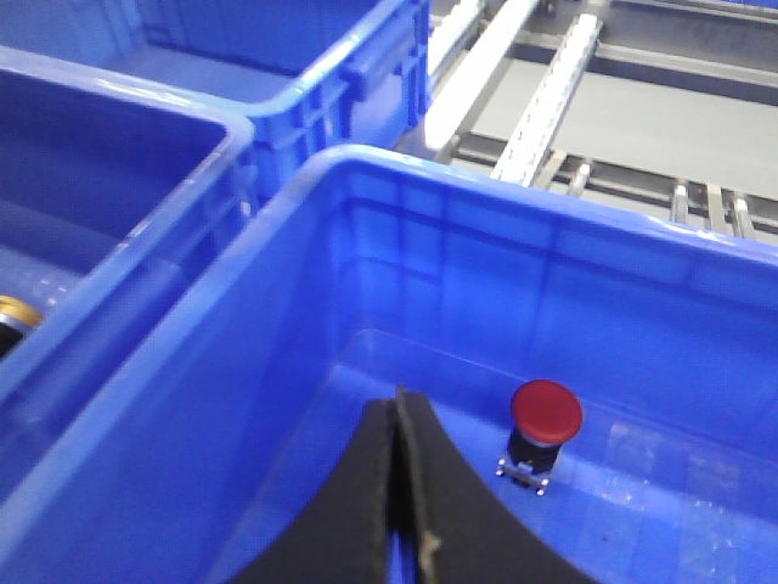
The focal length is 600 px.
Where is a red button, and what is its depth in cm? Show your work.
Pixel: (547, 413)
Endpoints: (512, 411), (581, 411)
Size in pixels = 581 - 512 = 69 px
Physical size ≈ 3.7 cm
Distance from the camera = focal length · physical size / size in pixels = 600 · 3.7 / 69 = 32.2 cm
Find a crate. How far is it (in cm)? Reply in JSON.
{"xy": [322, 73], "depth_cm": 42.7}
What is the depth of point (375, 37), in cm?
48.8
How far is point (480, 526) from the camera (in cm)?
7.1
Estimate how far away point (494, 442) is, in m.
0.401
